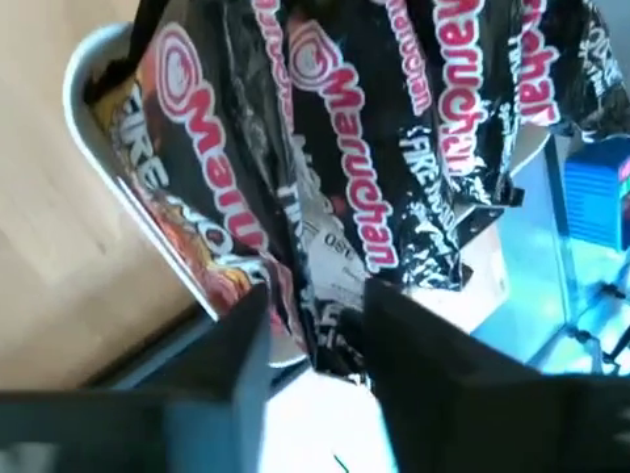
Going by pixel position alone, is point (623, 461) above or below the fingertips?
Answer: below
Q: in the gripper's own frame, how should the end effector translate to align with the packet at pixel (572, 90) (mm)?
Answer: right 101 / up 51
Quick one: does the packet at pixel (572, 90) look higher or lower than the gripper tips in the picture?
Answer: higher
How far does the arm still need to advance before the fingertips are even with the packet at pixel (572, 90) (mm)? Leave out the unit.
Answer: 70
